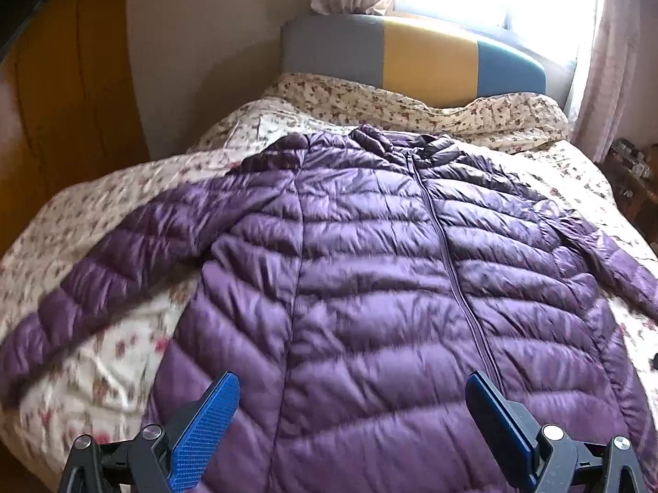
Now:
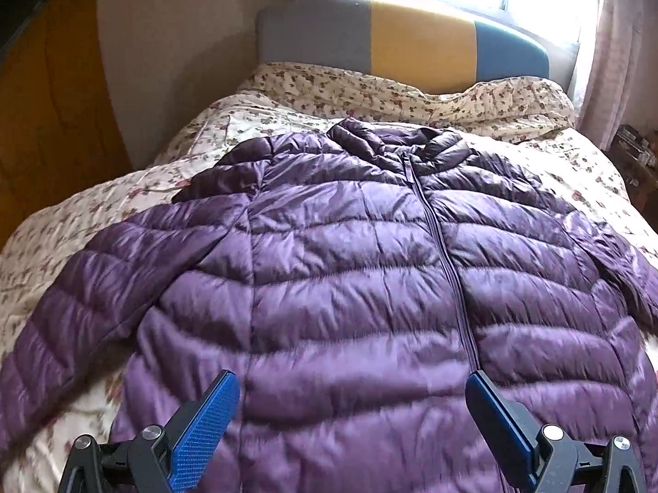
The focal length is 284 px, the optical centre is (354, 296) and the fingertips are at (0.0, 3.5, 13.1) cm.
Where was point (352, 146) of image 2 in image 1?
[368, 145]
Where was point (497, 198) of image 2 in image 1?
[479, 186]
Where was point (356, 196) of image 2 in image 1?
[372, 177]
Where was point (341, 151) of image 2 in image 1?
[360, 148]
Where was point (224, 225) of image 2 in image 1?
[277, 187]
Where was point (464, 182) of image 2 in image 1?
[453, 174]
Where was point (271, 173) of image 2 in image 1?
[309, 158]
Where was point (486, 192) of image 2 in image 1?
[469, 182]
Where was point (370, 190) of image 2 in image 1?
[381, 174]
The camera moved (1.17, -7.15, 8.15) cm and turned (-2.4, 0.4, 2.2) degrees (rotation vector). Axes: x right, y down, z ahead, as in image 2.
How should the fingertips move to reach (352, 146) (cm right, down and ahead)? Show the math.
In image 1: (368, 145)
Lens distortion: too large to triangulate
Estimated depth ≈ 29.4 cm
Right of the camera ≈ -0.3 cm
Down from the camera ≈ -17.2 cm
From the fingertips = (right, down, depth) - fingertips = (-0.3, -17.2, 29.4) - (0.0, 3.5, 13.1) = (-0.3, -20.7, 16.3) cm
Would closing now pinch that exact spot? no
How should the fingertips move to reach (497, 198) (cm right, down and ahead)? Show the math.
In image 1: (479, 186)
Lens distortion: too large to triangulate
Estimated depth ≈ 27.0 cm
Right of the camera ≈ 15.7 cm
Down from the camera ≈ -10.8 cm
From the fingertips = (right, down, depth) - fingertips = (15.7, -10.8, 27.0) - (0.0, 3.5, 13.1) = (15.7, -14.3, 13.9) cm
Would closing now pinch that exact spot? no
